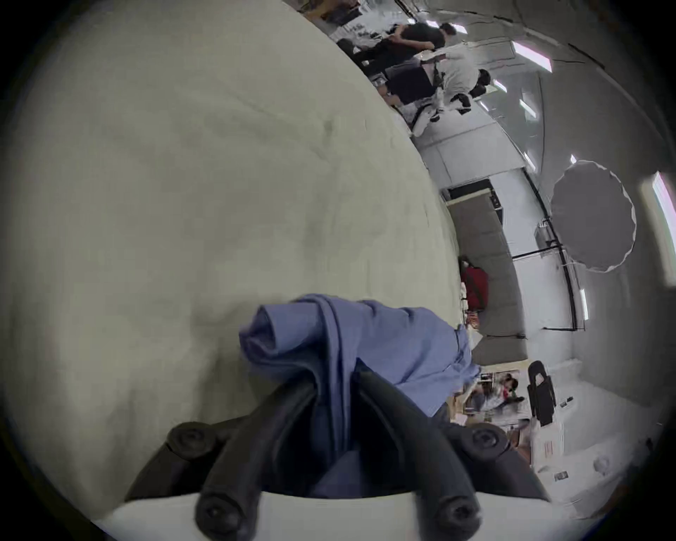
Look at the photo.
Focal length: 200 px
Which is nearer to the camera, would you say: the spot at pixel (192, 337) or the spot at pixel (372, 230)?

spot at pixel (192, 337)

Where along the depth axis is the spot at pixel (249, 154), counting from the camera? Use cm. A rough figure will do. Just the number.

11

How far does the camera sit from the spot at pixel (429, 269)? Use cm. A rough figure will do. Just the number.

39

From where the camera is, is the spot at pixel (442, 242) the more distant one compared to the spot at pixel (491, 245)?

No.

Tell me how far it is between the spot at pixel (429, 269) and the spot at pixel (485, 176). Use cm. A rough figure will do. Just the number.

286

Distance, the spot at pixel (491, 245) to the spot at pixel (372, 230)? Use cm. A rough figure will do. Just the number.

121

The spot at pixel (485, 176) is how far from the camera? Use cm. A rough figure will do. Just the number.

210

